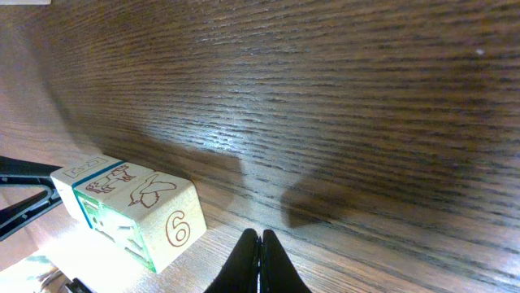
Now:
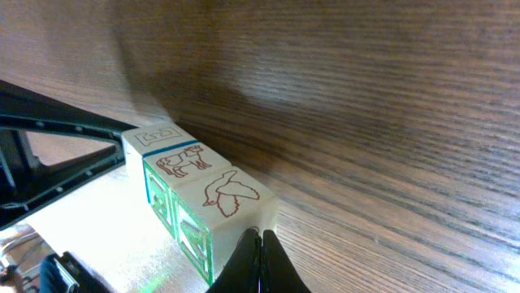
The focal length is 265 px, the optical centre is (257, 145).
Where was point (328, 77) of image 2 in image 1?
[154, 89]
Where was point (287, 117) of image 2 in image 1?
[146, 128]
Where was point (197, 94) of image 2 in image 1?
[94, 119]
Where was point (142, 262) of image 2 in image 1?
[119, 277]
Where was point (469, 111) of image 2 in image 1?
[233, 101]
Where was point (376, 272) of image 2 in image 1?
hidden
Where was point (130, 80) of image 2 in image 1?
[56, 114]
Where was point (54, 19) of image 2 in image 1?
[0, 71]
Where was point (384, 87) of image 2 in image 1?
[184, 91]
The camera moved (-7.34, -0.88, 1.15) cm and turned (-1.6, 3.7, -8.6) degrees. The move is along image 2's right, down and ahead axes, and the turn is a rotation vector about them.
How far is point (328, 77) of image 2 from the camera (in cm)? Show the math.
Same point in image 1: (154, 89)
Lens distortion: small
Without the rotation = (154, 89) rotated by (1.6, -3.7, 8.6) degrees = (144, 63)
Parallax in x = 144 - 328 = -184 px
Pixels from centre = 144 - 257 = -113 px
Depth = (focal length × move right - pixels from centre × move ahead) / parallax = (265 × (-7.34) - (-113) × 1.15) / (-184) = (-1945.1 - (-129.95)) / (-184) = -1815.15 / (-184) = 9.9 cm
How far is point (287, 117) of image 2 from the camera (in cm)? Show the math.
Same point in image 1: (146, 128)
Lens distortion: small
Without the rotation = (146, 128) rotated by (1.6, -3.7, 8.6) degrees = (130, 102)
Parallax in x = 130 - 287 = -157 px
Pixels from centre = 130 - 257 = -127 px
Depth = (focal length × move right - pixels from centre × move ahead) / parallax = (265 × (-7.34) - (-127) × 1.15) / (-157) = (-1945.1 - (-146.05)) / (-157) = -1799.05 / (-157) = 11.5 cm
